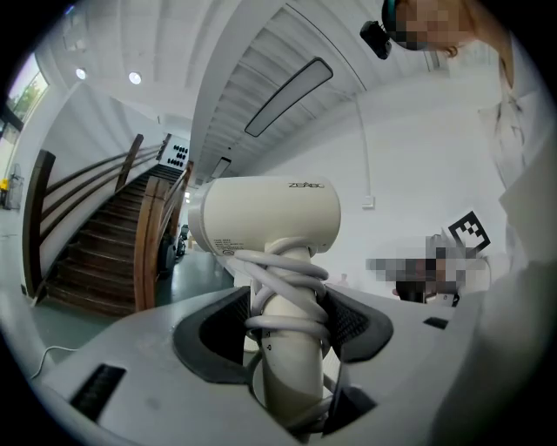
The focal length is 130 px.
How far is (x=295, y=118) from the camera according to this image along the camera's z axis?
147.5 cm

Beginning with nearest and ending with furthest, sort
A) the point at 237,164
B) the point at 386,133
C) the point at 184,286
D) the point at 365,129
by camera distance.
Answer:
the point at 386,133 → the point at 365,129 → the point at 184,286 → the point at 237,164

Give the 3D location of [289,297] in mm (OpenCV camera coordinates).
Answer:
(6, 55, 87)

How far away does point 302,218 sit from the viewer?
4.41 inches

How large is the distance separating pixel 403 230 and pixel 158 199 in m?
1.68

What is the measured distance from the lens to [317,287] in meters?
0.10

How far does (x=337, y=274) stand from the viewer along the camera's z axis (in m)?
0.90

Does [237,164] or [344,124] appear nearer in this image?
[344,124]

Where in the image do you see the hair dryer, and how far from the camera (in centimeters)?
(265, 214), 11.2 centimeters

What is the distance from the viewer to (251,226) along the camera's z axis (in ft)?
0.37

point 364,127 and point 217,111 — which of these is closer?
point 364,127

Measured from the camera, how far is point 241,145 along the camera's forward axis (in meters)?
2.24

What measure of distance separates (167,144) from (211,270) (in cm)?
556.1

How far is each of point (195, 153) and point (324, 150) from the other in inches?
100.17

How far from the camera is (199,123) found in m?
1.45

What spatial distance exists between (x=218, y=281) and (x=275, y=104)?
2.96m

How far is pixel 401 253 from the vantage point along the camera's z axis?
600mm

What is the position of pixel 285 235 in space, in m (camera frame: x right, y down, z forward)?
(0.004, 0.012, 0.113)
